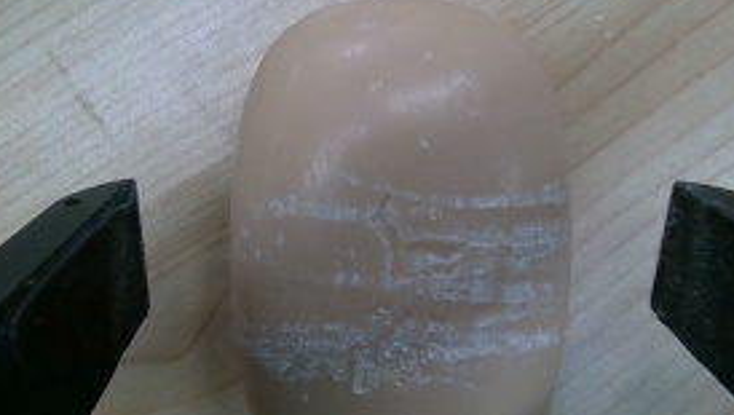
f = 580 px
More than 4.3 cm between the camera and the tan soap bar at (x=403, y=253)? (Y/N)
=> Y
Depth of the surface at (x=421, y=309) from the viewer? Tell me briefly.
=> The camera is 8.8 cm from the surface at (x=421, y=309).
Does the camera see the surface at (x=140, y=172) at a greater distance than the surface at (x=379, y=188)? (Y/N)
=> Y
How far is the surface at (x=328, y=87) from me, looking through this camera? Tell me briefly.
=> The camera is 8.5 cm from the surface at (x=328, y=87).
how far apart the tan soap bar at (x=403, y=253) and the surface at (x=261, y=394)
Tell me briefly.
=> 3.2 cm
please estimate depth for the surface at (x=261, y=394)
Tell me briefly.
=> Maybe 9.1 cm.
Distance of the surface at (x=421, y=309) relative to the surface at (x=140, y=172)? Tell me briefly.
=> It's about 6.1 cm.
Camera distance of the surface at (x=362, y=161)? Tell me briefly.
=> It's about 8.3 cm away.
